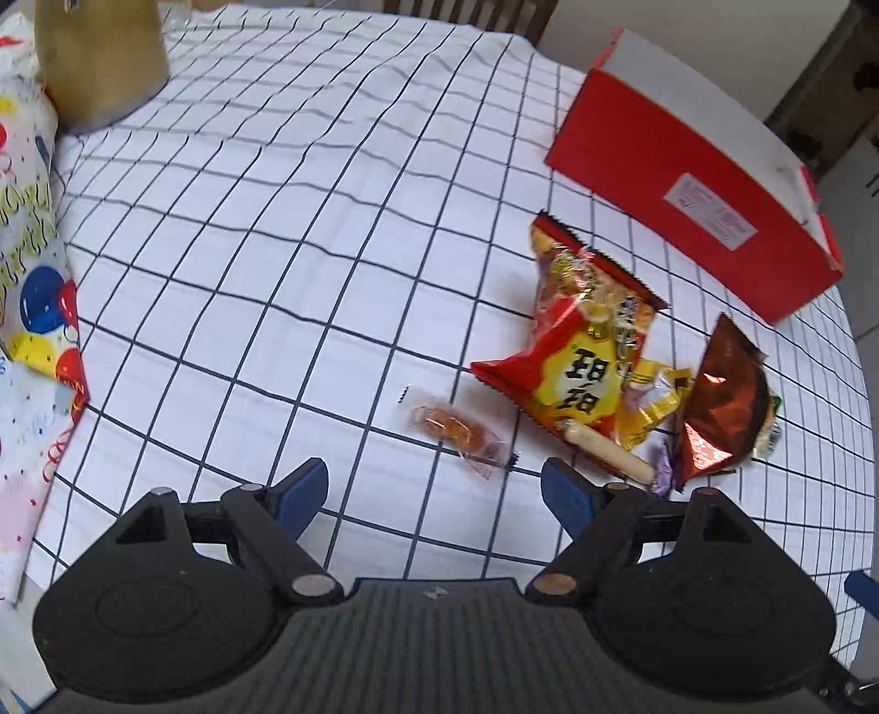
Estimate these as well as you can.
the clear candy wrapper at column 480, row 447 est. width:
0.020 m.
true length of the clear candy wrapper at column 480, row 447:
0.070 m.
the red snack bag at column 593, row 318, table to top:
0.066 m.
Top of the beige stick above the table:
0.027 m.
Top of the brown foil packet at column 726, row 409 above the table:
0.066 m.
